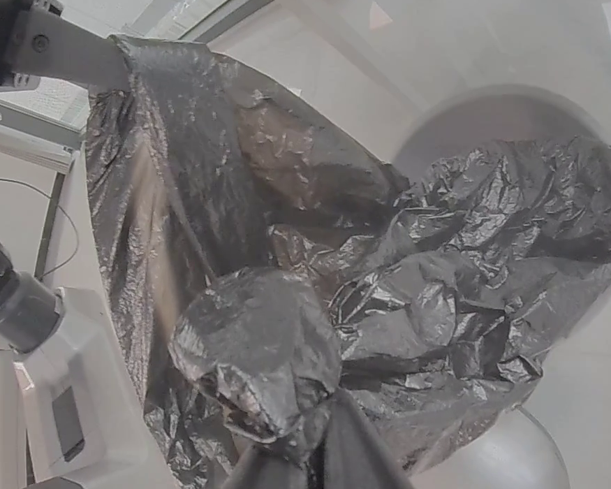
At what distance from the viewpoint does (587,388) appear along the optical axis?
0.346 m

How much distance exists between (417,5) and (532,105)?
20.52 inches

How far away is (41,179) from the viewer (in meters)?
2.583

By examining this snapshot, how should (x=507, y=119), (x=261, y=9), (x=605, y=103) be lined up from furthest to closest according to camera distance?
(x=261, y=9) > (x=605, y=103) > (x=507, y=119)

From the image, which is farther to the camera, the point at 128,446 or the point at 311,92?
the point at 311,92

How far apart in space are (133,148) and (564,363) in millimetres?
493

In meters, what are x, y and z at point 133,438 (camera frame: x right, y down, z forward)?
(-0.153, 0.176, 0.288)

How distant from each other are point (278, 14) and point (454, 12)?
59.8 cm

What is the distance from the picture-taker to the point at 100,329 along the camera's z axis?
1.286ft

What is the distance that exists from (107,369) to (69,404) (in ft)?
0.186

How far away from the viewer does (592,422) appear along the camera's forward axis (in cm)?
32.7

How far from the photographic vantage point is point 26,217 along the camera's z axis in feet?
8.483

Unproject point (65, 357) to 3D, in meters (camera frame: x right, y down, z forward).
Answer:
(-0.272, 0.134, 0.363)

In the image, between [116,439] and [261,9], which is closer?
[116,439]

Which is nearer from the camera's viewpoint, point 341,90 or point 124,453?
point 124,453

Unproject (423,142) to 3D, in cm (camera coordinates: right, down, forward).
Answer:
(10.0, -8.6, 29.0)

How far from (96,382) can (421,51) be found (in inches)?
27.51

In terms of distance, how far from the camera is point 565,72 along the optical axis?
1.309 ft

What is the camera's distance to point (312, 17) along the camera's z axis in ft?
1.161

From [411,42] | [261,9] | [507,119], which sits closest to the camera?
[507,119]

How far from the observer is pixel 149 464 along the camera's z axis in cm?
26.6

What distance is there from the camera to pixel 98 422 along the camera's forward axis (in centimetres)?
30.2

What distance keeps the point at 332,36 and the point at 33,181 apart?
125.58 inches
